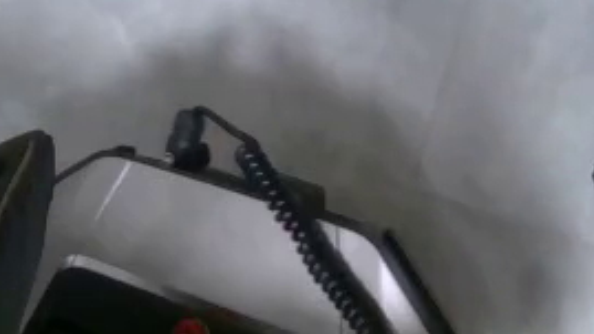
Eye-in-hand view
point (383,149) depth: 77 cm.
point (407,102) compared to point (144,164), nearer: Point (144,164).
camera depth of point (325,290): 52 cm.
